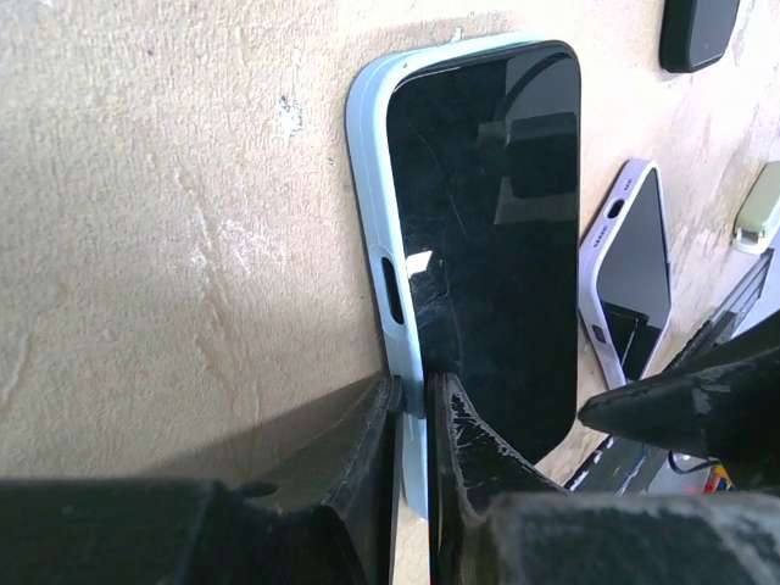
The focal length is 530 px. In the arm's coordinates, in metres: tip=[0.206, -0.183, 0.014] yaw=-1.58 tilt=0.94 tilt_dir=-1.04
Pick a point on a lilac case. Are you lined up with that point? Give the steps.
Lilac case: at (633, 268)
Going straight down, the gripper lands at: (417, 386)
Error right in the picture ≈ 0.154 m
Error up in the picture ≈ -0.006 m (measured in the arm's xy plane; from this camera angle, the point appears above the landing spot)
Picture right, in the arm's axes = (cos(yaw), sin(yaw)) = (cos(-1.58), sin(-1.58)) = (-0.009, -1.000)
Picture up, in the arm's axes = (-sin(yaw), cos(yaw)) = (1.000, -0.009)
Move = error right * picture right + error up * picture up = 0.154 * (-0.009, -1.000) + (-0.006) * (1.000, -0.009) = (-0.007, -0.154) m
Target = tip + move = (0.206, -0.183) + (-0.007, -0.154) = (0.199, -0.337) m
Length of the move = sqrt((-0.007)^2 + (-0.154)^2) = 0.154 m
Lined up (within 0.02 m)? 0.154 >= 0.02, so no
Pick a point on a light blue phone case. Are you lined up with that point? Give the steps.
Light blue phone case: at (377, 232)
Going straight down, the gripper lands at: (417, 386)
Error right in the picture ≈ -0.009 m
Error up in the picture ≈ 0.047 m
Picture right, in the arm's axes = (cos(yaw), sin(yaw)) = (cos(-1.58), sin(-1.58)) = (-0.009, -1.000)
Picture up, in the arm's axes = (-sin(yaw), cos(yaw)) = (1.000, -0.009)
Move = error right * picture right + error up * picture up = -0.009 * (-0.009, -1.000) + 0.047 * (1.000, -0.009) = (0.047, 0.009) m
Target = tip + move = (0.206, -0.183) + (0.047, 0.009) = (0.253, -0.174) m
Length of the move = sqrt(0.047^2 + 0.009^2) = 0.048 m
Lined up (within 0.02 m)? 0.048 >= 0.02, so no
